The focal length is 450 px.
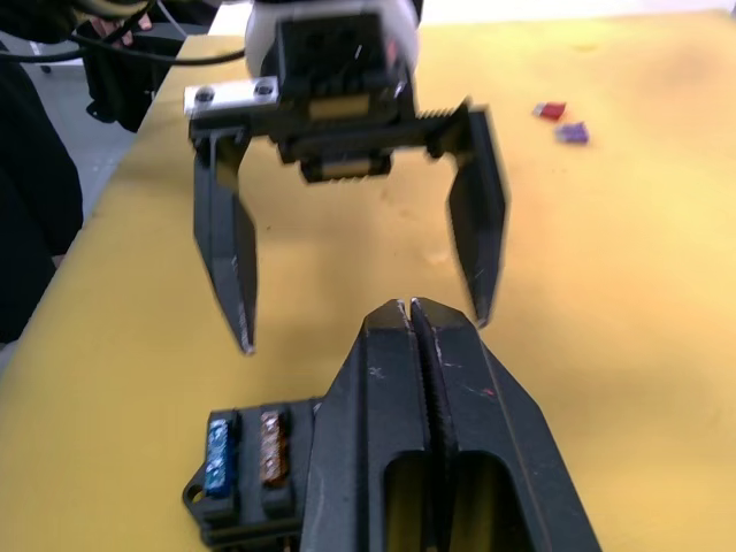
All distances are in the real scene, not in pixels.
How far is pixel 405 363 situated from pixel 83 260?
0.724 ft

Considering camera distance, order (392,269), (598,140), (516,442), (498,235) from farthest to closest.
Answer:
1. (598,140)
2. (392,269)
3. (498,235)
4. (516,442)

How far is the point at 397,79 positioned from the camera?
0.506ft

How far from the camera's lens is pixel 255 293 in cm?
15.1

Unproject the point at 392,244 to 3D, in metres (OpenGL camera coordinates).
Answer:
(0.011, 0.014, -0.226)

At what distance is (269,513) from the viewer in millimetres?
120

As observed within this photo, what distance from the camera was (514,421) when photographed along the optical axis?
64 mm

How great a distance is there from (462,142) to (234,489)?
0.135m

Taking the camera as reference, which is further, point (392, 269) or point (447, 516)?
point (392, 269)

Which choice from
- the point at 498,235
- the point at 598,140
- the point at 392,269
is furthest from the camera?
the point at 598,140

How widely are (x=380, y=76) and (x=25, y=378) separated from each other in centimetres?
18.2

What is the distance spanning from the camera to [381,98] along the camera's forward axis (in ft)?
0.509

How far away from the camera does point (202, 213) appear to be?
148 mm

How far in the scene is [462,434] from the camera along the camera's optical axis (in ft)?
0.194

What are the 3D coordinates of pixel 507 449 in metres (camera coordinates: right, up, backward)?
(0.018, -0.023, -0.058)

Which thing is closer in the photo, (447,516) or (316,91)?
(447,516)

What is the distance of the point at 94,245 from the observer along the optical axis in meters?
0.236

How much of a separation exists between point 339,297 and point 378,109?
3.25 inches

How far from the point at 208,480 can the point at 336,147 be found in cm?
12.0

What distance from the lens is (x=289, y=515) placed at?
4.76 inches

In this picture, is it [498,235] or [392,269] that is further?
[392,269]

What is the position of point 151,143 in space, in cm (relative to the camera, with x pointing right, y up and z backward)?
(-15.0, 8.9, -30.8)
